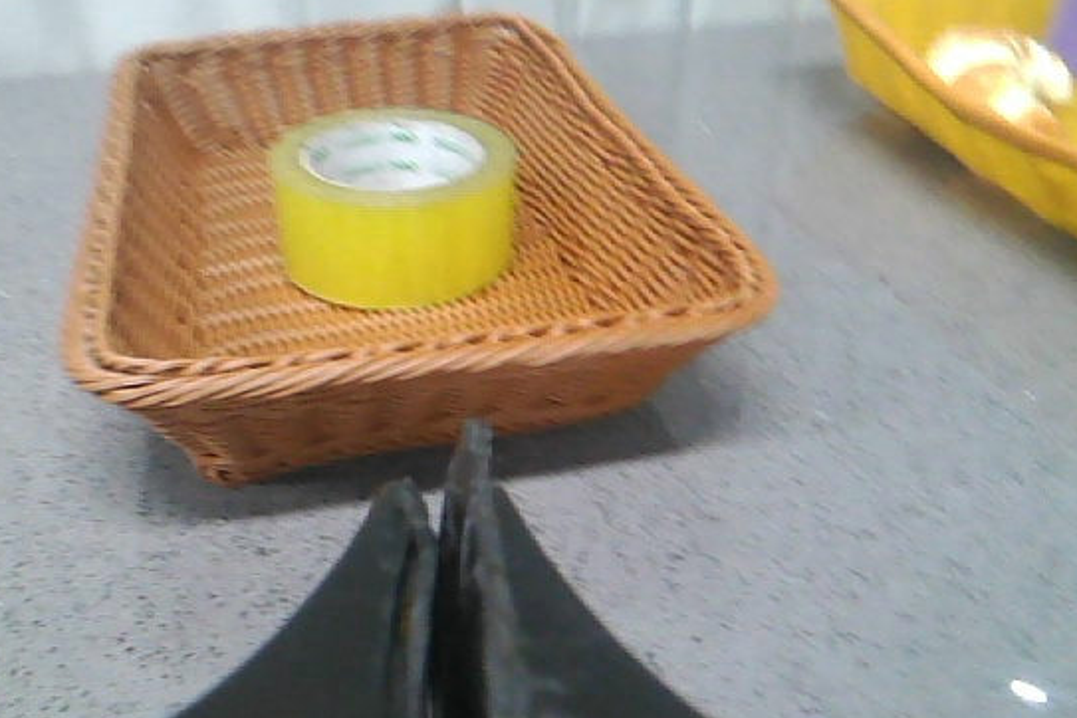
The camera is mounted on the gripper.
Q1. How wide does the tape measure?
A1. Approximately 105 mm.

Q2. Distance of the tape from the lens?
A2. 393 mm, roughly.

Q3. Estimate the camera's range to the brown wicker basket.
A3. I'd say 300 mm.

